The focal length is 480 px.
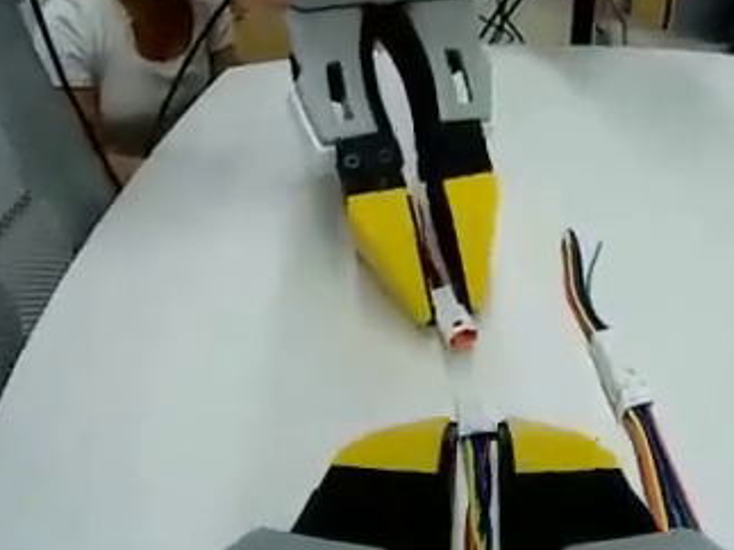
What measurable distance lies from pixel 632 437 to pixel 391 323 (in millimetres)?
95

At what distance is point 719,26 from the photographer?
3089mm

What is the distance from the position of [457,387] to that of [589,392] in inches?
1.74

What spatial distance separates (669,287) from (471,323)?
0.302 feet

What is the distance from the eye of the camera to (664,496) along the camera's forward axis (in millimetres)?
106

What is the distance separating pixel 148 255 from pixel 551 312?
0.195m

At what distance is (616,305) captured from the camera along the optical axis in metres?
0.171

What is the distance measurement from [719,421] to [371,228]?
0.446 ft

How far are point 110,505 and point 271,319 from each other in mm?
98

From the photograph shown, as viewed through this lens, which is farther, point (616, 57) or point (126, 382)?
point (616, 57)

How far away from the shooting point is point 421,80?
0.180 meters

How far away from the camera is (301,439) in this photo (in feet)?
0.480

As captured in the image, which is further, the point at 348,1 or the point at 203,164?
the point at 203,164

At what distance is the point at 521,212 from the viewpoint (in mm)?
228

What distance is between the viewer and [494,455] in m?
0.121

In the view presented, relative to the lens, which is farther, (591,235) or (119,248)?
(119,248)

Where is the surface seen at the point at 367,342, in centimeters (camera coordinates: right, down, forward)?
(0.0, 2.5, 17.6)

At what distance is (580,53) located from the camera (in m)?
0.464

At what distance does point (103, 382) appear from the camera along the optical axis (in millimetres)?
169

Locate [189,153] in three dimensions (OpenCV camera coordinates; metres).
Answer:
(-0.133, -0.083, 0.326)

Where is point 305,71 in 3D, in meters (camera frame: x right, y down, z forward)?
(-0.026, -0.076, 0.169)

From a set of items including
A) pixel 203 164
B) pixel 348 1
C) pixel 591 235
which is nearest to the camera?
pixel 348 1

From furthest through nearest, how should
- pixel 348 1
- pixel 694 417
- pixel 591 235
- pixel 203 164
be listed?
pixel 203 164 > pixel 591 235 > pixel 348 1 > pixel 694 417
